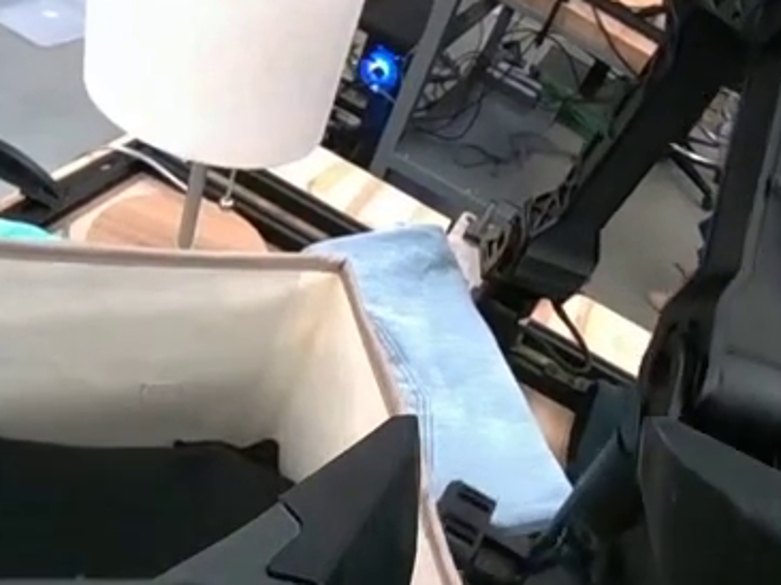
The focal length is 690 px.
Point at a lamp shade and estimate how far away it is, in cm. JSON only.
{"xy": [222, 13], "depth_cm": 38.0}
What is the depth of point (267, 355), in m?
0.38
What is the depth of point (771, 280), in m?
0.32
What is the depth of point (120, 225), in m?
0.57
